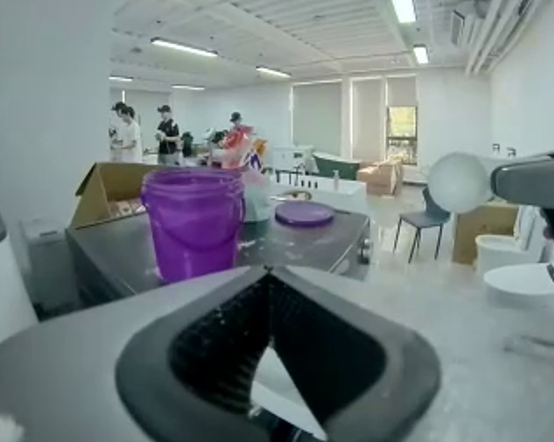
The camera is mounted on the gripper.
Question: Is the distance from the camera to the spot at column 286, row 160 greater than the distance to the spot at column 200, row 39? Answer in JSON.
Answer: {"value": true}

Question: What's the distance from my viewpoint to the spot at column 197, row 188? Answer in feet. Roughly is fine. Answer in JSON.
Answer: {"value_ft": 1}

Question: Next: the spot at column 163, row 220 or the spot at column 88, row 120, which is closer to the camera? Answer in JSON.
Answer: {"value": "spot at column 163, row 220"}

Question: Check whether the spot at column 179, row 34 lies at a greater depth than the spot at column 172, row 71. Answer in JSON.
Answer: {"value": false}

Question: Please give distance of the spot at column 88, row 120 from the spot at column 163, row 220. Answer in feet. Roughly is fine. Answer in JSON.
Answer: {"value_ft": 4}

